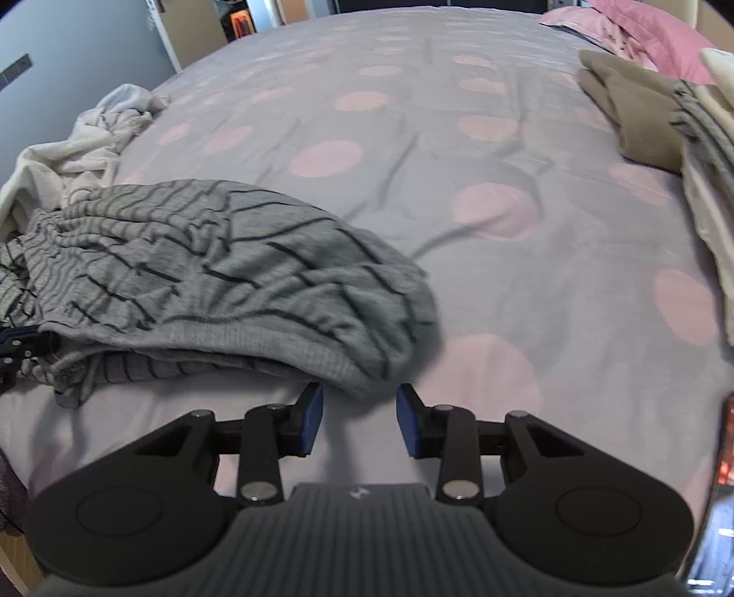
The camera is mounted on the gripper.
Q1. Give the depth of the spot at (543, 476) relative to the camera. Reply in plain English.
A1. It's about 5.5 cm away.

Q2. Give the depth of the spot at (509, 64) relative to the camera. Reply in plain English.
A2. It's about 45.5 cm away.

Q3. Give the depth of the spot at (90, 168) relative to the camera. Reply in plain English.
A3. It's about 36.7 cm away.

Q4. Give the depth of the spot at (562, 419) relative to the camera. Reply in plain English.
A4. It's about 14.7 cm away.

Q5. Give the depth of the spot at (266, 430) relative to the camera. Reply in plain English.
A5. It's about 8.0 cm away.

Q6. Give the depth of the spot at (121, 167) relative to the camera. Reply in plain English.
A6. It's about 39.1 cm away.

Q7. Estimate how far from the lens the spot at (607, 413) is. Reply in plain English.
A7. The spot at (607, 413) sits about 14.2 cm away.

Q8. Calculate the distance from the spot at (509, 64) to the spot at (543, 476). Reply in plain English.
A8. Straight line: 65.0 cm.

